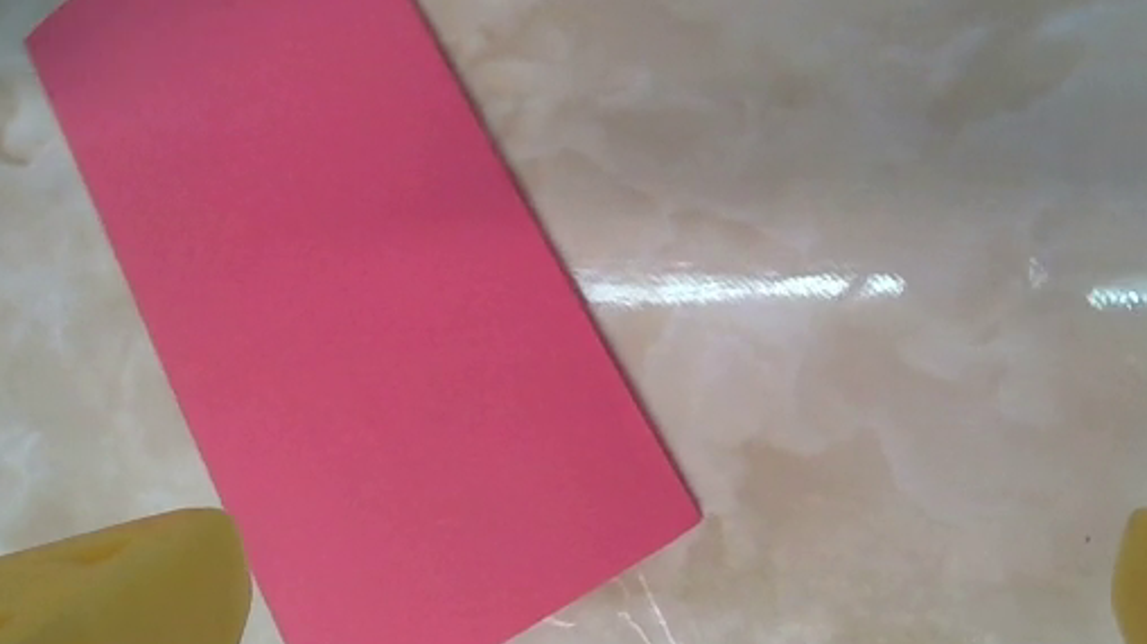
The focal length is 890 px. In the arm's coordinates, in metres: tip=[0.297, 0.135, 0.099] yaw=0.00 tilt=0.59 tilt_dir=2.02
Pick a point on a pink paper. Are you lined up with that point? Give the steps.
Pink paper: pixel (362, 276)
Going straight down, the gripper lands at: (802, 423)
Error right in the image ≈ -0.102 m
Error up in the image ≈ 0.029 m
Image right, in the arm's axes = (cos(yaw), sin(yaw)) = (cos(0.00), sin(0.00)) = (1.000, 0.000)
Image up, in the arm's axes = (-sin(yaw), cos(yaw)) = (0.000, 1.000)
Move = error right * image right + error up * image up = -0.102 * (1.000, 0.000) + 0.029 * (0.000, 1.000) = (-0.102, 0.029) m
New position = tip + move = (0.297, 0.135) + (-0.102, 0.029) = (0.195, 0.164) m
Length of the move = sqrt((-0.102)^2 + 0.029^2) = 0.106 m
Lined up (within 0.02 m)? 0.106 >= 0.02, so no
